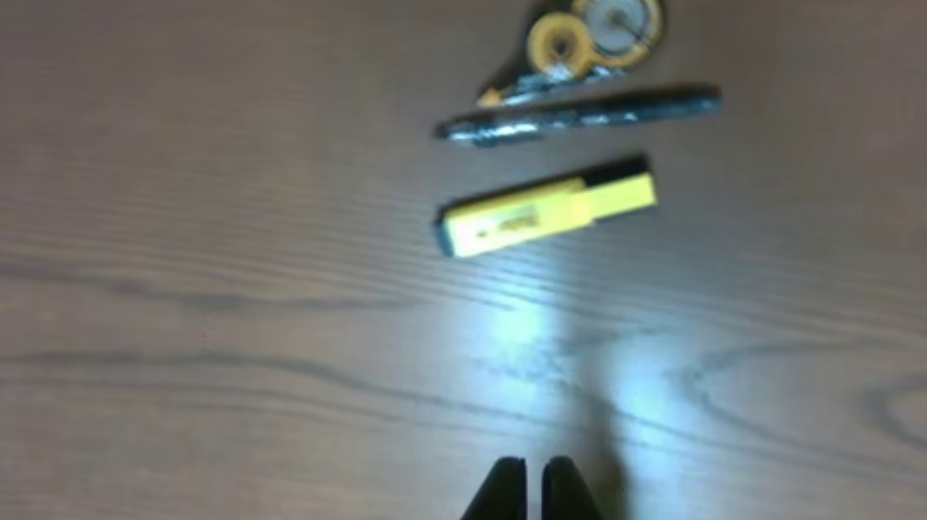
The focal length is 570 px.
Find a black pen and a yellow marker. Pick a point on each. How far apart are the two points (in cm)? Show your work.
Black pen: pixel (500, 126), depth ≈ 28.3 cm
Yellow marker: pixel (493, 223), depth ≈ 29.7 cm
Gap in the image plane ≈ 4.7 cm
Depth gap = 29.7 - 28.3 = 1.4 cm
Distance = sqrt(gap in the image plane^2 + depth gap^2) = sqrt(4.7^2 + 1.4^2) = 4.9 cm
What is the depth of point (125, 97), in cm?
29.9
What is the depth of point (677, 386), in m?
0.34
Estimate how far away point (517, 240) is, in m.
0.30
